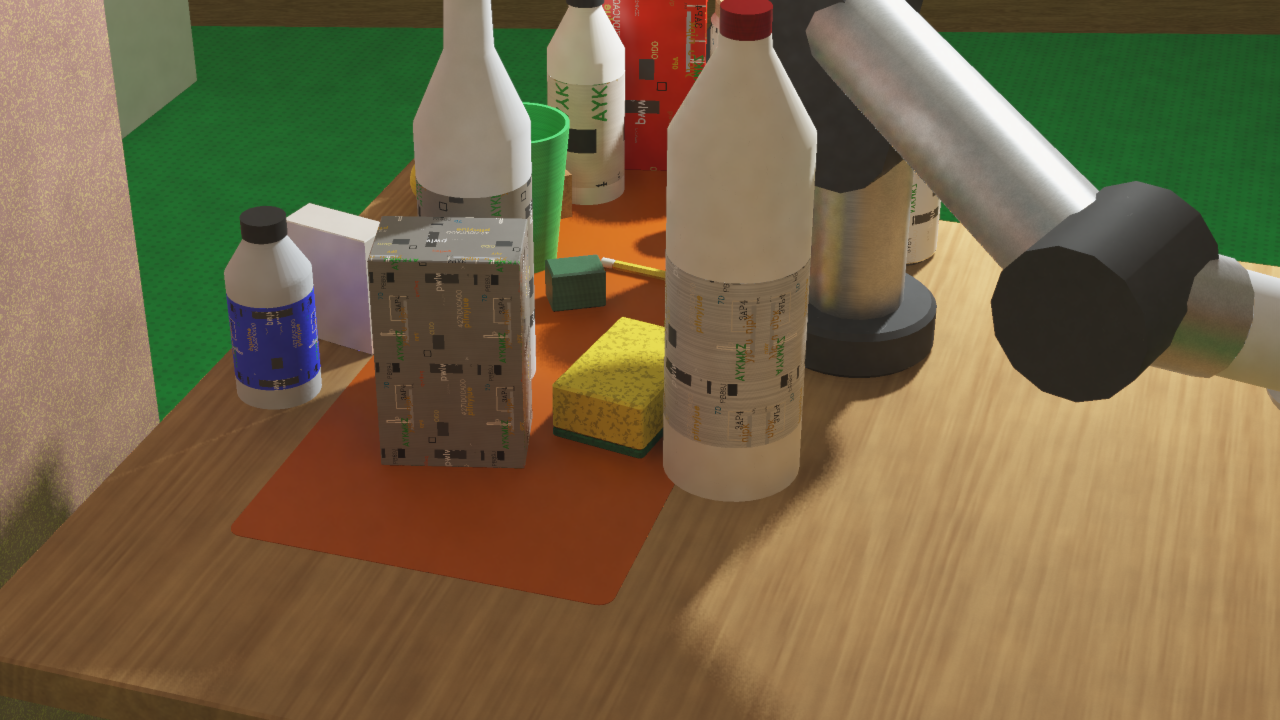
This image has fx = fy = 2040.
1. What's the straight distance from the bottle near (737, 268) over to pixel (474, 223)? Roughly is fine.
0.2 m
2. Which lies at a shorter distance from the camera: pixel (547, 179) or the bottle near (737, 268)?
the bottle near (737, 268)
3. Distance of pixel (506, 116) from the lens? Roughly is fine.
1.3 m
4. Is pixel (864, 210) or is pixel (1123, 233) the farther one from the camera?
pixel (864, 210)
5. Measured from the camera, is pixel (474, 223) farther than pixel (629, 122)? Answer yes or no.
no
